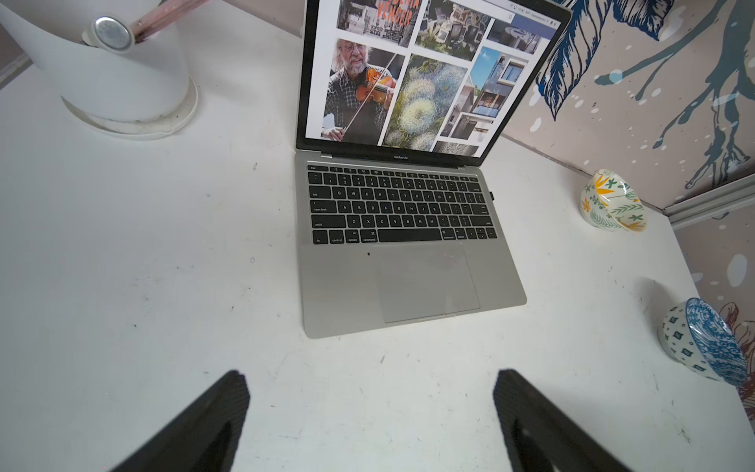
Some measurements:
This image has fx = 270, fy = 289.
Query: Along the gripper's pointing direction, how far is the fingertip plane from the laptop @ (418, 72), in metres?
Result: 0.292 m
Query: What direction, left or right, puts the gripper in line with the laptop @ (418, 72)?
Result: Right
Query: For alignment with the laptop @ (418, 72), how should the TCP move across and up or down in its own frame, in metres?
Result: 0.053 m to the right; 0.102 m up
